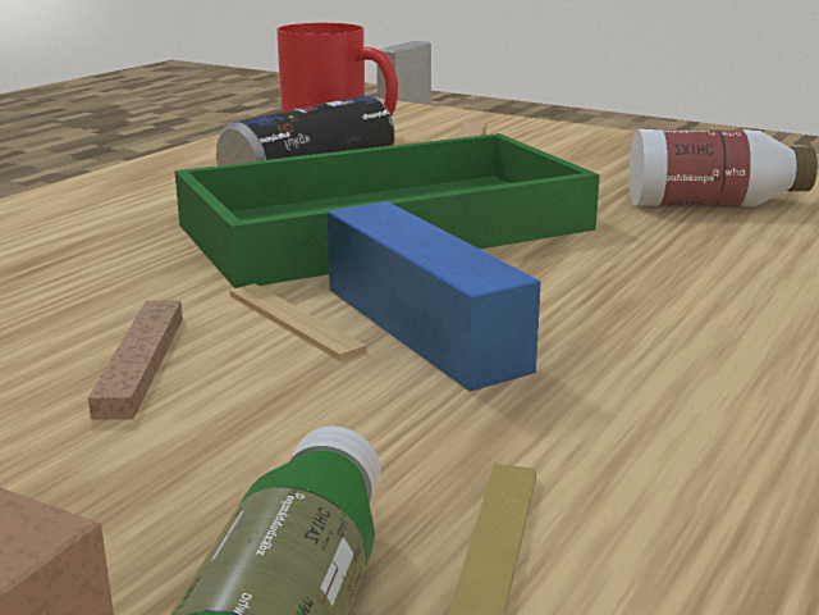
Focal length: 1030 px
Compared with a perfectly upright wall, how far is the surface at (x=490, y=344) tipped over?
0 deg
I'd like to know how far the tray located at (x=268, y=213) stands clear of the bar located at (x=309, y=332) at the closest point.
0.4 centimetres
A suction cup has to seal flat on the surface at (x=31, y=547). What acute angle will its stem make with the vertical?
0 deg
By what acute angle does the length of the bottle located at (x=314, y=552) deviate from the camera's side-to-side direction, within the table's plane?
79 deg
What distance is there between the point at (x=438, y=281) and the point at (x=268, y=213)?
23.9 centimetres
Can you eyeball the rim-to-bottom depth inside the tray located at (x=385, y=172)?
2.9 centimetres
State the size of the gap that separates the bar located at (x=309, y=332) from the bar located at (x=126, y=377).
3.4 centimetres
